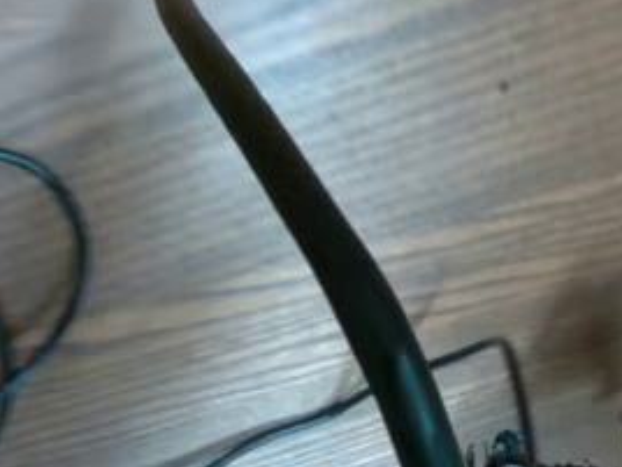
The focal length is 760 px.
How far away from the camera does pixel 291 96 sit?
0.360 metres

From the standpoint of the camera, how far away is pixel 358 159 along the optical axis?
0.367 meters

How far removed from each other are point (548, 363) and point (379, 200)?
0.429ft

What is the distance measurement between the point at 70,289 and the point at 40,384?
0.141 ft

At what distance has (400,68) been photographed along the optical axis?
1.200 feet

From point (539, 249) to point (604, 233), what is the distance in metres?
0.040

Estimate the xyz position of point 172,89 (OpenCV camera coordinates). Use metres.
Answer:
(-0.058, -0.064, 0.352)

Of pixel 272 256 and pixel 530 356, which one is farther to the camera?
pixel 530 356

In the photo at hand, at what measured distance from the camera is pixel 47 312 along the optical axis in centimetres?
35.5

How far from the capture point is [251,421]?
0.374m

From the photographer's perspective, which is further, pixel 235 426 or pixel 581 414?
pixel 581 414

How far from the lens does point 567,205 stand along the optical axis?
15.24 inches

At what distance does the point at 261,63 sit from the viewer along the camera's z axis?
1.168 feet

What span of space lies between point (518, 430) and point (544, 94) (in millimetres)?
181

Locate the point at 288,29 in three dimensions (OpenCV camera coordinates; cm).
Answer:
(-0.9, -9.4, 35.6)

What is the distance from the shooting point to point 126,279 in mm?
358

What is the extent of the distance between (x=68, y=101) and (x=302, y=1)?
0.109 meters

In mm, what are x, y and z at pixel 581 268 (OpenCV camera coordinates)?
(146, 19, 392)

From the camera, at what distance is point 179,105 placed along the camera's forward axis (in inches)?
13.91

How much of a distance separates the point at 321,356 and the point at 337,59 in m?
0.143

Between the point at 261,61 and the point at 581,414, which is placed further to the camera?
the point at 581,414
